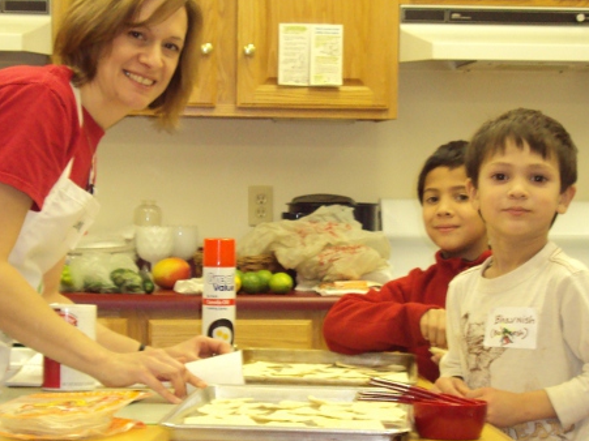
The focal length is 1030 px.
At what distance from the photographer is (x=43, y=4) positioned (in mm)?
2903

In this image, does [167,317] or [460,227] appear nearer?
[460,227]

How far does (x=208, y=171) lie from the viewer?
3.35 metres

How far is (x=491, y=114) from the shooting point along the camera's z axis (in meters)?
3.45

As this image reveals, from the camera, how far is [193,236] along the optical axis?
3102 mm

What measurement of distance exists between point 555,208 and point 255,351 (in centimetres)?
54

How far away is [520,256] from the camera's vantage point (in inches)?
59.9

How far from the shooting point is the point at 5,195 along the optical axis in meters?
1.21

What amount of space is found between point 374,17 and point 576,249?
3.24ft

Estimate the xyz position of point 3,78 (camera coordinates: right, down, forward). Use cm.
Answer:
(-36, -17, 127)

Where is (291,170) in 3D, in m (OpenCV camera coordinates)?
(-0.01, -0.16, 3.37)

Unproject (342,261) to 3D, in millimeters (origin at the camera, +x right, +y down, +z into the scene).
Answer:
(135, 115, 2880)

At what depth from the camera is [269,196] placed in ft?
11.0

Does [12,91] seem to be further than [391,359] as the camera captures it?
No

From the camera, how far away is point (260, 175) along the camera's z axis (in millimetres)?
3367

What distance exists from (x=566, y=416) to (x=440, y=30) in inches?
72.3

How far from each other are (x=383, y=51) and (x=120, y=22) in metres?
1.69

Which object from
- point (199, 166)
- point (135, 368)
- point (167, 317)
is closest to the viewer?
point (135, 368)

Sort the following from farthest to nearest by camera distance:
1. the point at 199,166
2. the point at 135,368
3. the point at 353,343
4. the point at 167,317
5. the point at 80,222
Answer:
1. the point at 199,166
2. the point at 167,317
3. the point at 353,343
4. the point at 80,222
5. the point at 135,368

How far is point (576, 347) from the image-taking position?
1415 millimetres

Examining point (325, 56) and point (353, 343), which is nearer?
point (353, 343)

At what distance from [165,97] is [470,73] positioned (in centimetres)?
192

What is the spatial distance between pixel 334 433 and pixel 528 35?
7.22 feet
